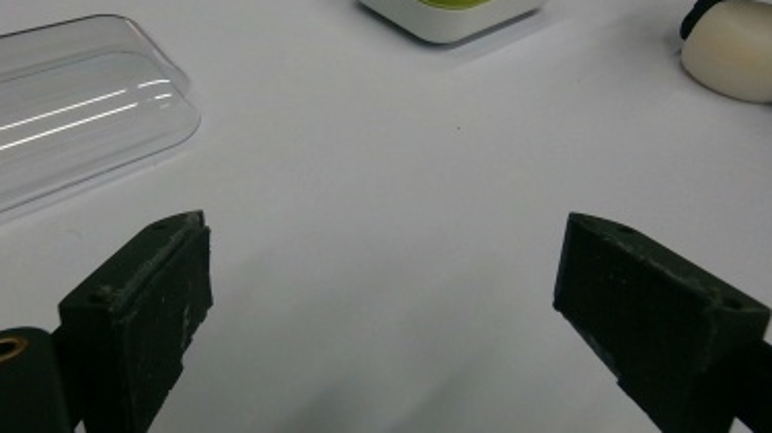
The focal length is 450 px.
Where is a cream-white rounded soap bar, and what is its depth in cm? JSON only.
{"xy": [729, 58], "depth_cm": 25.6}
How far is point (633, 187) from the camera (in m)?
0.21
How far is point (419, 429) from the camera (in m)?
0.13
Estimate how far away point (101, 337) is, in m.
0.06
